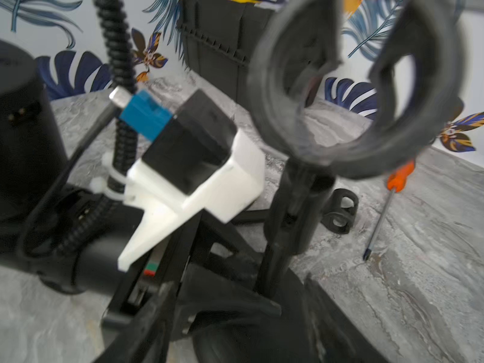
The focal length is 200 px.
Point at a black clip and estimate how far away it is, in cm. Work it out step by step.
Location: (336, 216)
Edge pixels: (334, 232), (344, 189)
Size in the image = sqrt((344 - 334)**2 + (232 - 189)**2) = 44 px
Actual size ~ 5.6 cm
Distance from the camera = focal length * actual size / size in the image = 200 * 5.6 / 44 = 25.5 cm
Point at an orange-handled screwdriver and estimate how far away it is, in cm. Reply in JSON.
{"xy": [396, 180], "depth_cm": 32.8}
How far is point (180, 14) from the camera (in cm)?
56.5
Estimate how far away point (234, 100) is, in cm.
50.6
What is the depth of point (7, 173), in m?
0.100
